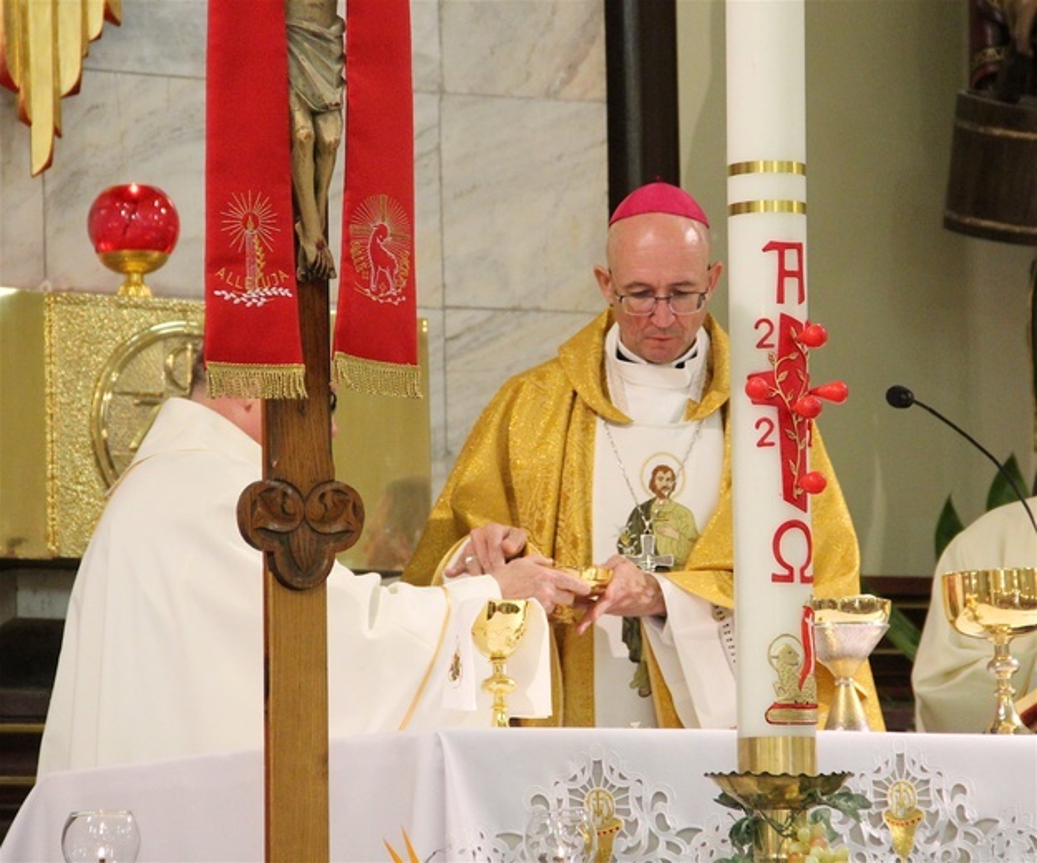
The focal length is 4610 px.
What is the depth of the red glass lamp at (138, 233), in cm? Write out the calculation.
Edges: (133, 183), (133, 298)
True size ≈ 31.6 cm
Apparent size = 298 - 183 = 115 px
Depth = focal length · true size / apparent size = 4610 · 31.6 / 115 = 1266.7 cm
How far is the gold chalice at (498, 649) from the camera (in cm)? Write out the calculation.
Edges: (512, 600), (492, 725)
True size ≈ 23.9 cm
Apparent size = √((512 - 492)² + (725 - 600)²) = 127 px
Depth = focal length · true size / apparent size = 4610 · 23.9 / 127 = 867.6 cm
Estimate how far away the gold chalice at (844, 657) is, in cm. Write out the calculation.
Edges: (852, 595), (852, 731)
True size ≈ 26.1 cm
Apparent size = 731 - 595 = 136 px
Depth = focal length · true size / apparent size = 4610 · 26.1 / 136 = 884.7 cm
